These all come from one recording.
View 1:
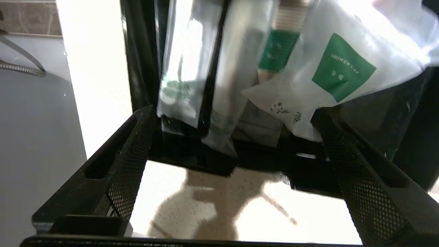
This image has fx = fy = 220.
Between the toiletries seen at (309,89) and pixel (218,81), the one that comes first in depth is the toiletries seen at (309,89).
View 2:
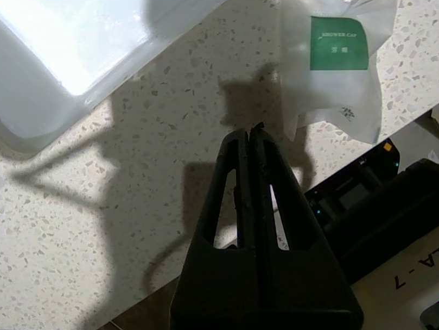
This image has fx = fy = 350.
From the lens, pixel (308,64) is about 18 centimetres away.
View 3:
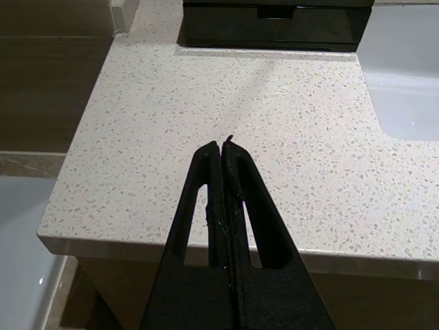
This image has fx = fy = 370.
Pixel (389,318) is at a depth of 41 centimetres.
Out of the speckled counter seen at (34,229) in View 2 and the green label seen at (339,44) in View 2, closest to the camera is the green label.
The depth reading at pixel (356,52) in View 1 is 12 centimetres.
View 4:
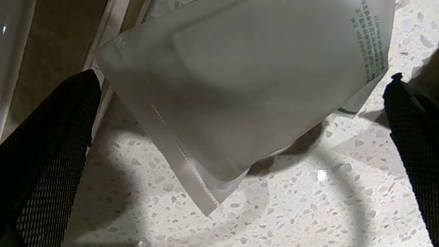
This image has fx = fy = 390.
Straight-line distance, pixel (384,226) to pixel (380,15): 12 centimetres.
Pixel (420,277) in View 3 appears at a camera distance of 31 centimetres.
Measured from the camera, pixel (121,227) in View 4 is 18 centimetres away.
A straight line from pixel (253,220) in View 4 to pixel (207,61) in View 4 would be 9 centimetres long.
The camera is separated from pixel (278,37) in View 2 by 20 centimetres.
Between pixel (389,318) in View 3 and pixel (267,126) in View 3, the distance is 25 centimetres.
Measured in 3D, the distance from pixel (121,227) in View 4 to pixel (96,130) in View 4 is 5 centimetres.
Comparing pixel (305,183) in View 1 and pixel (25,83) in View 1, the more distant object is pixel (25,83) in View 1.
